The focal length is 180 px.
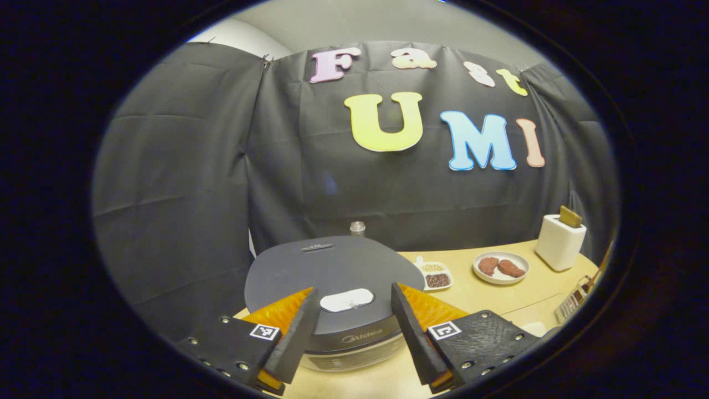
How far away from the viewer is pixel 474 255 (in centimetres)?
50.9

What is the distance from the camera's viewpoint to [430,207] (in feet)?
2.264

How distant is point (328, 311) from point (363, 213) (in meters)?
0.619

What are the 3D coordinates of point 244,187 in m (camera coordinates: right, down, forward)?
(-0.553, -0.080, 0.757)

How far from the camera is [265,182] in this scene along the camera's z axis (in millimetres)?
795

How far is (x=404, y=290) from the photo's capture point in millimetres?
133

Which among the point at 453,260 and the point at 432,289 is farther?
the point at 453,260

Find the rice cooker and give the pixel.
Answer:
(332, 276)

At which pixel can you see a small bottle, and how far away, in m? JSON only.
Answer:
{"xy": [358, 228], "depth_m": 0.466}

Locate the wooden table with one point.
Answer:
(532, 299)

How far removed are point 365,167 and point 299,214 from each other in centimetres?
38.1

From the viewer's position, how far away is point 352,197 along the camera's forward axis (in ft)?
2.435

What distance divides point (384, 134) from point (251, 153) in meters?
0.664

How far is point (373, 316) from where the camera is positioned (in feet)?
0.401

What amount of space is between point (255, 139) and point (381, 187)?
0.697m

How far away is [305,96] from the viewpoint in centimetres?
73.4

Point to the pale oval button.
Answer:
(347, 300)

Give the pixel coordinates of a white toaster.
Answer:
(560, 242)

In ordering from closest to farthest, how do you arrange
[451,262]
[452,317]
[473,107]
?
[452,317] < [451,262] < [473,107]

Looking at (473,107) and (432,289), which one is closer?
(432,289)

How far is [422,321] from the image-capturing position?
3.23 inches

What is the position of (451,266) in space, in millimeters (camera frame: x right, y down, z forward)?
(304, 235, 470)
